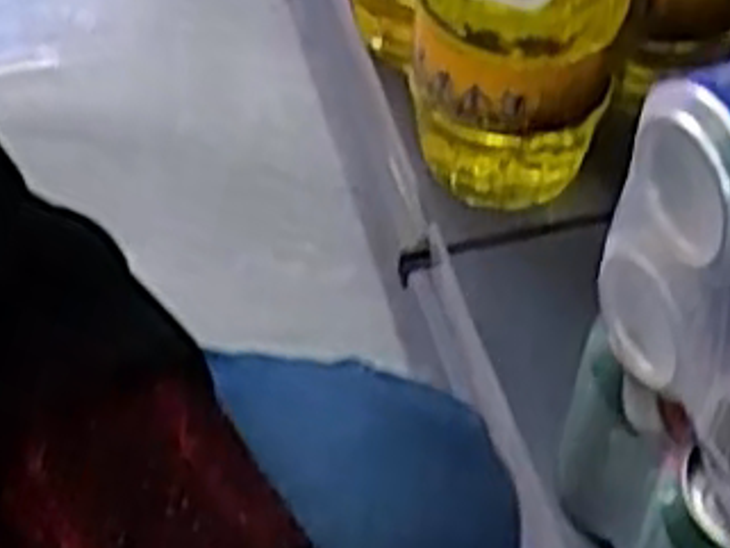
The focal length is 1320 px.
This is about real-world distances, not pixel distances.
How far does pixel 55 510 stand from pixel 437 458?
114mm

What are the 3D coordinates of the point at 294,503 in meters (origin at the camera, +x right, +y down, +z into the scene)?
(-0.017, 0.058, 0.340)

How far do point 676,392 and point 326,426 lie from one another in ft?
0.462

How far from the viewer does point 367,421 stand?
0.367 metres

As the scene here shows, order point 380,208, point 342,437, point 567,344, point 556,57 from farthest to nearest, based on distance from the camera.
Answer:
point 380,208 → point 567,344 → point 556,57 → point 342,437

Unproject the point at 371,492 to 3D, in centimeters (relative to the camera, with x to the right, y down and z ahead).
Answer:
(0.2, 5.7, 35.0)

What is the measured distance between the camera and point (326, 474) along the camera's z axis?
0.347 m

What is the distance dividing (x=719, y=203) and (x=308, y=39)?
0.542 m

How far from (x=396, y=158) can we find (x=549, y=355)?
137 mm

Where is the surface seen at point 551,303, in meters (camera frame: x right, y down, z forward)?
(0.095, 0.015, 0.668)

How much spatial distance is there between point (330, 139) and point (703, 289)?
490 millimetres

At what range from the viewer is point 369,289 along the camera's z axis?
0.794 meters

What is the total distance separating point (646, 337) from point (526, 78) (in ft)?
0.569

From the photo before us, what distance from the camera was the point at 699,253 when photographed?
0.402 m

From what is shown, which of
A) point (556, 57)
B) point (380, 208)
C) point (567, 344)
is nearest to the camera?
point (556, 57)

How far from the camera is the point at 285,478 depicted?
1.126 feet

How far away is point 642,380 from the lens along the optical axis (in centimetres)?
46.1

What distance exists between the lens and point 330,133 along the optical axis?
34.08 inches

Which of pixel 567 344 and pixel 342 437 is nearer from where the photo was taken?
pixel 342 437

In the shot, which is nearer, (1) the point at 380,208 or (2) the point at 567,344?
(2) the point at 567,344

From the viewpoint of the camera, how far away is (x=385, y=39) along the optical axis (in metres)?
0.726

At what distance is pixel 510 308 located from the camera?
673mm
